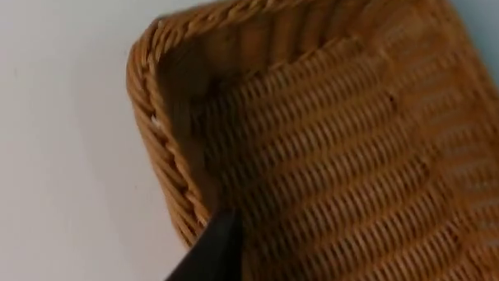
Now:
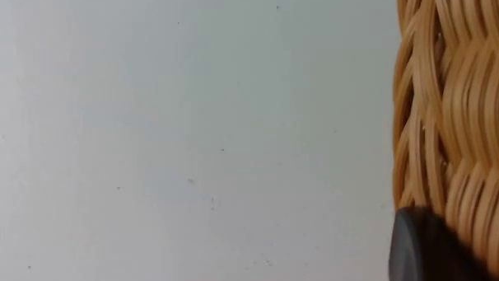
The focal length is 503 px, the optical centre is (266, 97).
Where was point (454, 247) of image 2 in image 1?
on the gripper
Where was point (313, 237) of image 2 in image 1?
out of view
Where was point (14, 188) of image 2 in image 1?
out of view
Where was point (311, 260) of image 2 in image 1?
out of view
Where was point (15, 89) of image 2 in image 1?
out of view
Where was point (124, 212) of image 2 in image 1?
out of view
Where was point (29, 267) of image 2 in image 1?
out of view
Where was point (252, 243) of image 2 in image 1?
out of view
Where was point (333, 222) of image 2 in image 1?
out of view
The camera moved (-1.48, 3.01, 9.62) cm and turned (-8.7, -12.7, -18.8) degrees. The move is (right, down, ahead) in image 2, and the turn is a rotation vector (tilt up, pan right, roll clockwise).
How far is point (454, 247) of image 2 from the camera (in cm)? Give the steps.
Match in image 1: it moves with the camera, so can't triangulate
Estimated depth ~ 9.4 cm
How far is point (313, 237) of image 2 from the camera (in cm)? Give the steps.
Match in image 1: out of view, so can't triangulate
Estimated depth ~ 21.1 cm
